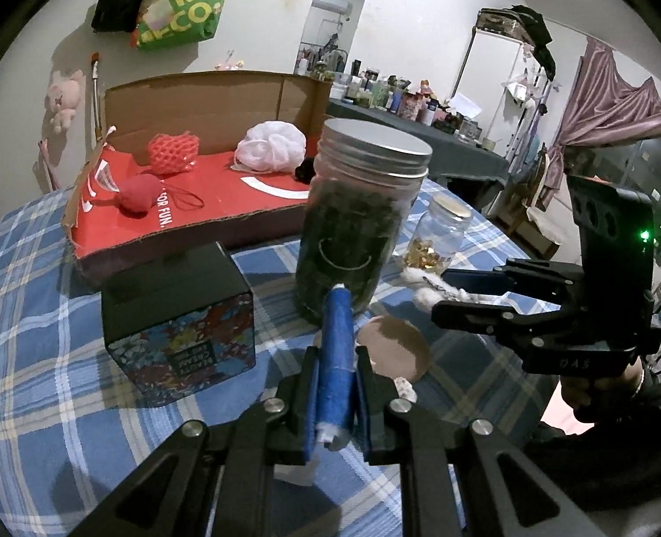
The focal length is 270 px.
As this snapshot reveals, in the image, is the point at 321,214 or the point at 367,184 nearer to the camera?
the point at 367,184

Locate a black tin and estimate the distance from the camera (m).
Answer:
[177,315], 0.090 m

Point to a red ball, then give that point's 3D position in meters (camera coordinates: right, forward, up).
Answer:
(137,195), at (-0.191, 0.211, 0.076)

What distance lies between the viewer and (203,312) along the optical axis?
0.097 meters

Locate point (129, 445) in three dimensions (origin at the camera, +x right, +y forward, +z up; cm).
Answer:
(-10.8, 8.9, -9.1)

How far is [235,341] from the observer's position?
12.2cm

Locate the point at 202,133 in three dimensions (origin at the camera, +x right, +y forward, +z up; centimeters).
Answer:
(-19.7, 34.8, 21.3)

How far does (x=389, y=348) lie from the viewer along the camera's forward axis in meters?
0.170

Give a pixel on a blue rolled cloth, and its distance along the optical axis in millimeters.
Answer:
[336,346], 105 millimeters

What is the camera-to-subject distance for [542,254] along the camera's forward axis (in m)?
2.141

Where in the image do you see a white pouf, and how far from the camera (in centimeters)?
[272, 146], 32.0 centimeters

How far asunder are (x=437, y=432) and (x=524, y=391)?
0.178 metres

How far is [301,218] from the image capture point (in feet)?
0.758

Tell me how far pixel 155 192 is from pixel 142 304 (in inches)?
8.35

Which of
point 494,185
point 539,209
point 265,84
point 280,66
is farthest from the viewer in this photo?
point 539,209

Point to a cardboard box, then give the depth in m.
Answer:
(203,96), 0.308 m

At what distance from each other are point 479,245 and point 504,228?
2604 mm

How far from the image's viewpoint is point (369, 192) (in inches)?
4.65

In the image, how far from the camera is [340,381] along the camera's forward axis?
3.63 inches

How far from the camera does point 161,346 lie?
92 millimetres

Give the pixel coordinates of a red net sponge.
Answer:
[173,153]

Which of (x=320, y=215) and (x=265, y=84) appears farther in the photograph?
(x=265, y=84)

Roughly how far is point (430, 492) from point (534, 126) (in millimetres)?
2681
